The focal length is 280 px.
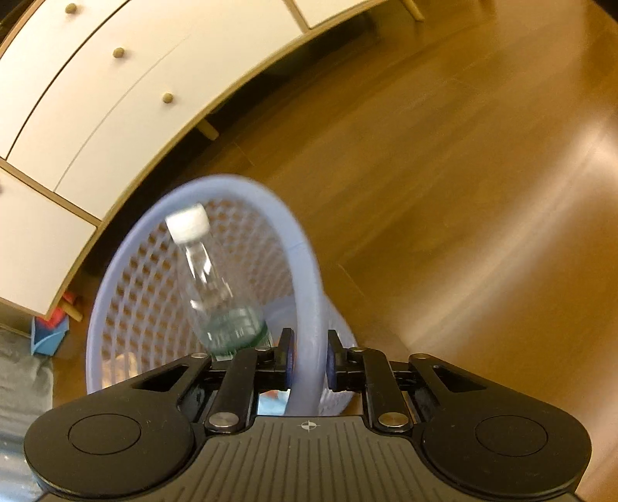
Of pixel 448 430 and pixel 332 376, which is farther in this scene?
pixel 332 376

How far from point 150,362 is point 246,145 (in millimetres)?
518

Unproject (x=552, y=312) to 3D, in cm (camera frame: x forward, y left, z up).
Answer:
(24.0, -28.6, -5.4)

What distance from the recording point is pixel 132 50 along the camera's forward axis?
32.0cm

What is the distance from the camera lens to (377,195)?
40.2 centimetres

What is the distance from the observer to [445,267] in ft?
1.06

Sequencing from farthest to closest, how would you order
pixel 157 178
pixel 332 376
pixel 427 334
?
1. pixel 157 178
2. pixel 427 334
3. pixel 332 376

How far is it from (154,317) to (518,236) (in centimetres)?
40.9

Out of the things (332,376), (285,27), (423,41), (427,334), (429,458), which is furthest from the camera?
(423,41)

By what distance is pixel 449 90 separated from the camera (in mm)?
421

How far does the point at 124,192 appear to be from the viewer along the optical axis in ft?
1.69

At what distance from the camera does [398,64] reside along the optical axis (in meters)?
0.50

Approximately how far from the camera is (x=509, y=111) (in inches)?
13.84

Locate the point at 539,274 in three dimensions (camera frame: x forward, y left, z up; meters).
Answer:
(0.263, -0.279, -0.010)

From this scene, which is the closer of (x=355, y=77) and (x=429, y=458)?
(x=429, y=458)

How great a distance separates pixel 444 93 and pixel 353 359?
1.773 feet

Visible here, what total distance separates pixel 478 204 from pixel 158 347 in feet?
1.33

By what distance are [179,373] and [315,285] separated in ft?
0.24

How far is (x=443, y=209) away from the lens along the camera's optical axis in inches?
13.79

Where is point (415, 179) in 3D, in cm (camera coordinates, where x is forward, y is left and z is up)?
(38.5, -15.7, 12.7)

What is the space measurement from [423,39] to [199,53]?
0.54 metres

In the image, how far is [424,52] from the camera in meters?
0.49

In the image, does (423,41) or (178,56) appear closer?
(178,56)
